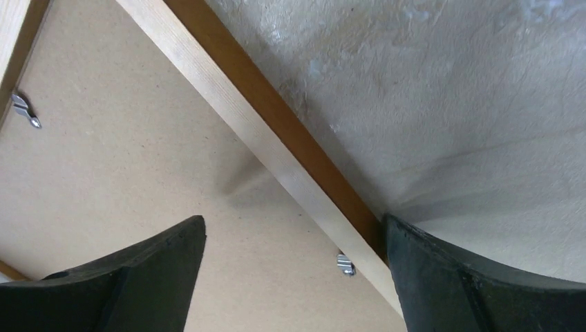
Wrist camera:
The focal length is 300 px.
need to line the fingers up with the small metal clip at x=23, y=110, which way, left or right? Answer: left
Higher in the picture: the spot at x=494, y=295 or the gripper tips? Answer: the gripper tips
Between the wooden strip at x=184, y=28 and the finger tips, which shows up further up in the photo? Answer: the wooden strip at x=184, y=28
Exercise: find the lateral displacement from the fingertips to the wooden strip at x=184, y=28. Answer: 3.8cm left
